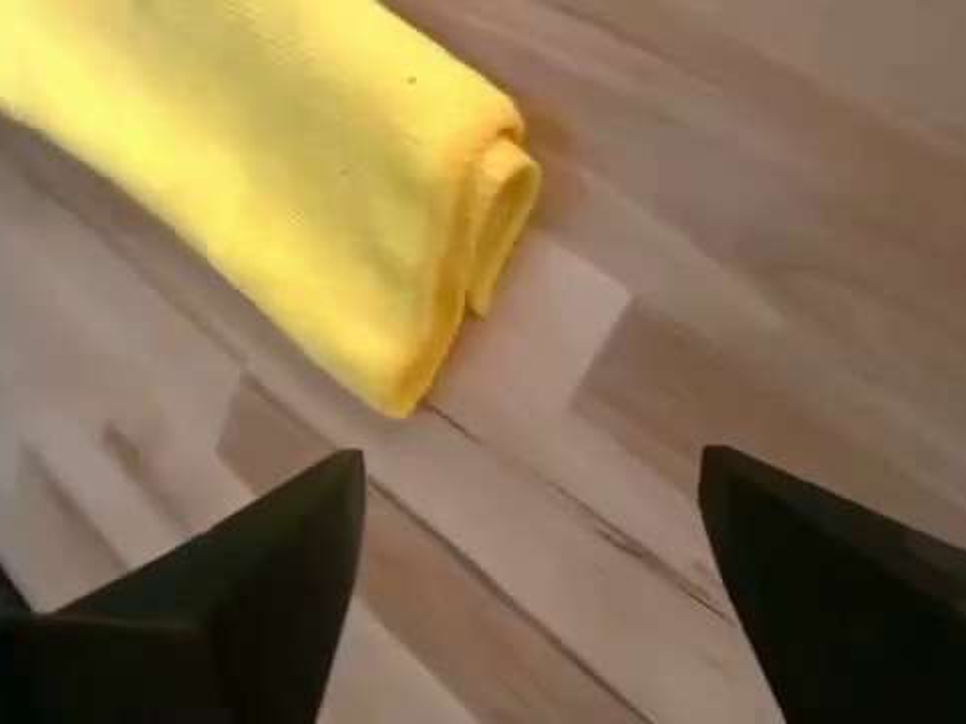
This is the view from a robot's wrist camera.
Q1. In which vertical direction within the image would the gripper move away from the yellow towel @ (278, 117)?
(a) up (b) down
A1. b

Q2. which way should the yellow towel @ (278, 117) move sideways to be horizontally centered in the image? choose one please.
(a) right (b) left
A2. a

